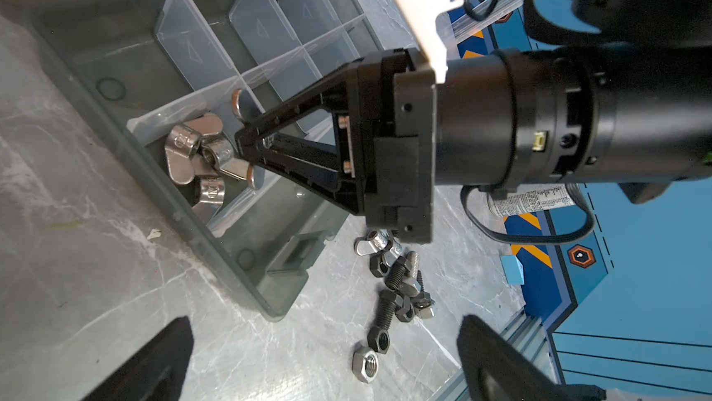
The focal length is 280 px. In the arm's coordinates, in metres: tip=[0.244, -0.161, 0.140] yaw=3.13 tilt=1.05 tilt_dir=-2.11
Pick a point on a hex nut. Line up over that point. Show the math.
Hex nut: pixel (365, 358)
Where the gripper would land: (192, 316)
Error right in the picture ~ 0.156 m
Error up in the picture ~ -0.040 m
Picture right, in the arm's axes = (cos(yaw), sin(yaw)) = (cos(3.13), sin(3.13)) = (-1.000, 0.012)
Picture up, in the arm's axes = (-sin(yaw), cos(yaw)) = (-0.012, -1.000)
Move = error right * picture right + error up * picture up = 0.156 * (-1.000, 0.012) + (-0.040) * (-0.012, -1.000) = (-0.156, 0.042) m
New position = tip + move = (0.244, -0.161) + (-0.156, 0.042) = (0.088, -0.119) m
Distance to move = sqrt((-0.156)**2 + 0.042**2) = 0.162 m
Lined up to begin with (within 0.02 m)? 0.162 >= 0.02, so no
